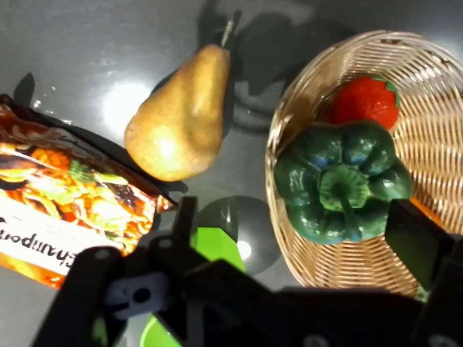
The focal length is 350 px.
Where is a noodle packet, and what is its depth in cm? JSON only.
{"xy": [55, 193], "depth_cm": 27.5}
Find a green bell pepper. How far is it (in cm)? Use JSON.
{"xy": [342, 180], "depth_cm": 20.6}
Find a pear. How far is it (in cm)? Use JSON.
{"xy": [183, 118], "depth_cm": 23.5}
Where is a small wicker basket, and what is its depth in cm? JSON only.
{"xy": [455, 159], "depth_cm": 27.8}
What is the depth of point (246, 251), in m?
0.348
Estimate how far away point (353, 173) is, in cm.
20.5
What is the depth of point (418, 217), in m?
0.137
